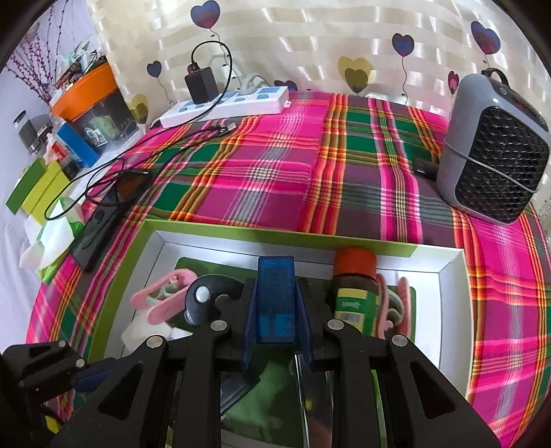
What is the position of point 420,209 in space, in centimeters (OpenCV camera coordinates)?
(13.0, -1.9, 15.6)

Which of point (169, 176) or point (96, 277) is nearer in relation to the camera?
point (96, 277)

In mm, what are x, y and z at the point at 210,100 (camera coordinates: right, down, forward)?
(-115, -235, 319)

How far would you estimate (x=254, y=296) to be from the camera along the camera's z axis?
10.0 cm

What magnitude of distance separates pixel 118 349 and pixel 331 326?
165 mm

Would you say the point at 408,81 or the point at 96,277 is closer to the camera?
the point at 96,277

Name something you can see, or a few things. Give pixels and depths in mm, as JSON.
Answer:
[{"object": "translucent blue rectangular block", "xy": [275, 299], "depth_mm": 110}, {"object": "orange cap", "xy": [355, 263], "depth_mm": 111}, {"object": "pink clip", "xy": [161, 293], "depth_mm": 120}, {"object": "white power strip", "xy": [227, 104], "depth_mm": 297}, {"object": "green-rimmed white box", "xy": [444, 271], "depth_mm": 111}, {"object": "black phone", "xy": [103, 220], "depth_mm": 211}]

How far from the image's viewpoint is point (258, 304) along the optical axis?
108 millimetres

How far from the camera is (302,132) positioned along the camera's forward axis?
0.820 ft

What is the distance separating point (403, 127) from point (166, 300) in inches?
13.40

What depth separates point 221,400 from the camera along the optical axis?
0.083 m

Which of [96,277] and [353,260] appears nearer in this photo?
[353,260]

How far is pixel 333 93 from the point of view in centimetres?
32.1

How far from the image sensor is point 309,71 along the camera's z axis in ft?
0.993

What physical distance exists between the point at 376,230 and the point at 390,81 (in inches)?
12.18

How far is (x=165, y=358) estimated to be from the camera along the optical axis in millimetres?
60

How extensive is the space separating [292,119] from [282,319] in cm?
26.6

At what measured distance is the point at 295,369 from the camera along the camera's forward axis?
0.102 m
